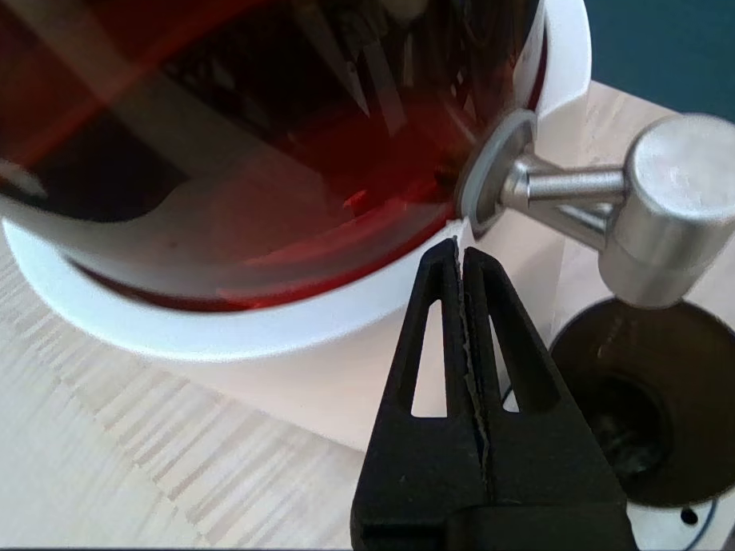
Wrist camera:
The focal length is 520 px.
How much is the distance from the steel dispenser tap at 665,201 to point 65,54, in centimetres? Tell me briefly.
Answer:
~10.5 centimetres
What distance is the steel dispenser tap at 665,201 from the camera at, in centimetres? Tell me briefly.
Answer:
Close to 9.0 centimetres.
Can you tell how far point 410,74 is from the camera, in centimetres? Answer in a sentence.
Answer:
I'd say 10.6 centimetres.
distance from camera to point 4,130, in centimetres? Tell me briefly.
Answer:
Maybe 10.0 centimetres.
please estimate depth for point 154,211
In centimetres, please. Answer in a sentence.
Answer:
That's 11.7 centimetres.
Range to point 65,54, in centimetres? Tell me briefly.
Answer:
Somewhere near 8.9 centimetres.
